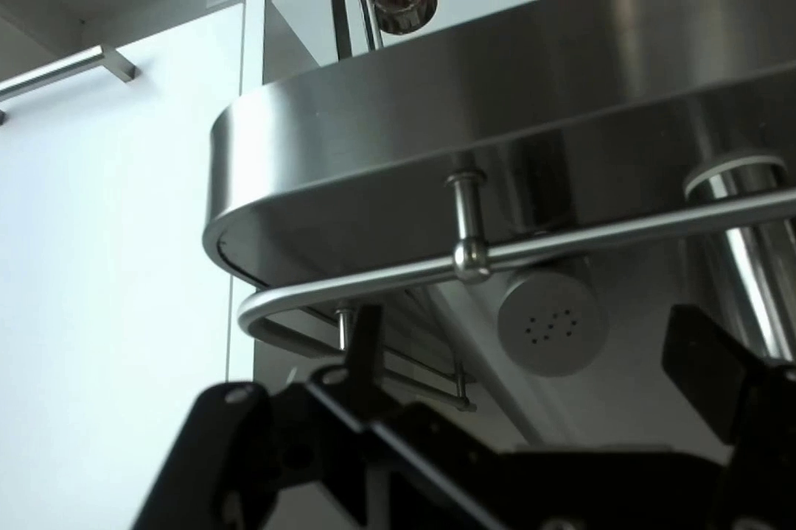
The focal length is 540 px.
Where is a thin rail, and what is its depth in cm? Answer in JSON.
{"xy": [608, 232], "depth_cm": 16.3}
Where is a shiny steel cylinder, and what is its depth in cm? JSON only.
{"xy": [763, 271], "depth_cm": 17.8}
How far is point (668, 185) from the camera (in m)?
0.204
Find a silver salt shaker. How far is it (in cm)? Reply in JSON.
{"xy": [551, 324], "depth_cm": 17.6}
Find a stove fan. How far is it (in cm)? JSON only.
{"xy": [417, 110], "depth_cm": 17.8}
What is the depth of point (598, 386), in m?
0.260
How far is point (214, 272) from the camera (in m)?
0.393
